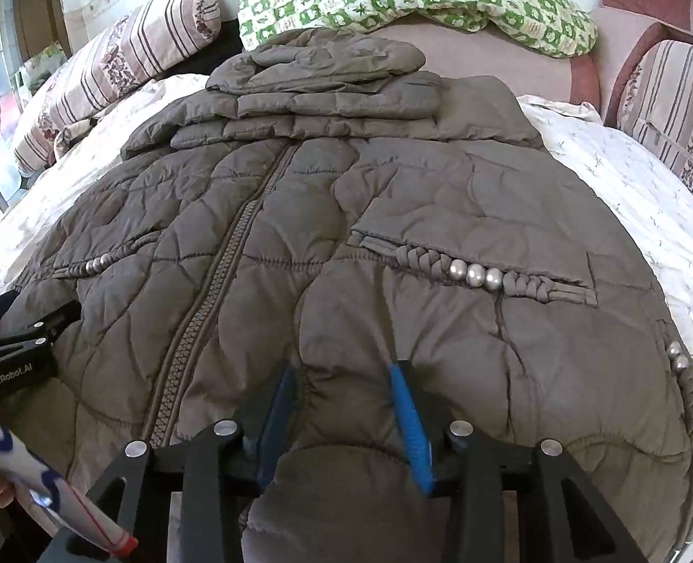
**Tell me the distance from the viewpoint to the point at (353, 547). [cm] Number only.**
6.5

**depth from camera for the point at (110, 397)
[cm] Number only.**
9.8

**how far away is the zipper near (227, 254) from the point at (338, 273)
[cm] Number only.**
6.3

